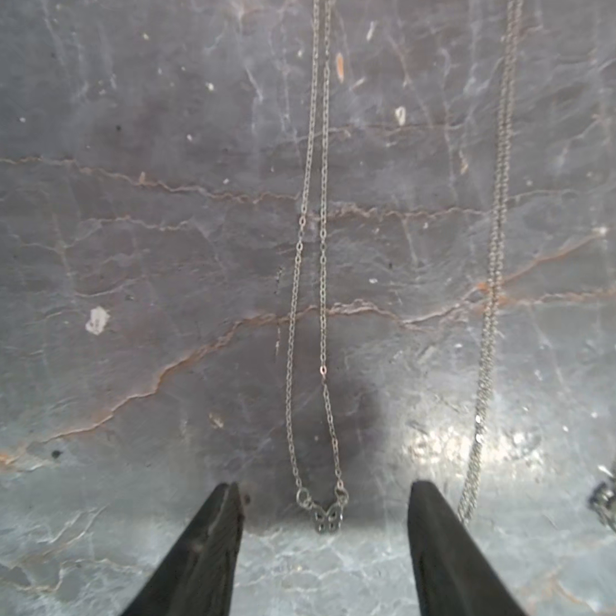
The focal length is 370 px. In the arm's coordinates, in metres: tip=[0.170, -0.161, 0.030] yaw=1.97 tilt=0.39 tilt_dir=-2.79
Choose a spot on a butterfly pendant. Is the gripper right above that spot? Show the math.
Butterfly pendant: at (324, 517)
Going straight down, the gripper lands at: (314, 462)
Offset right in the image: about 0.003 m
Offset up in the image: about -0.018 m
Image right, in the arm's axes = (cos(yaw), sin(yaw)) = (cos(1.97), sin(1.97)) = (-0.389, 0.921)
Image up, in the arm's axes = (-sin(yaw), cos(yaw)) = (-0.921, -0.389)
Move = offset right * image right + offset up * image up = 0.003 * (-0.389, 0.921) + (-0.018) * (-0.921, -0.389) = (0.015, 0.010) m
Goal = tip + move = (0.170, -0.161) + (0.015, 0.010) = (0.185, -0.151) m
Distance to move = sqrt(0.015^2 + 0.010^2) = 0.018 m
Lined up (within 0.02 m)? 0.018 < 0.02, so yes
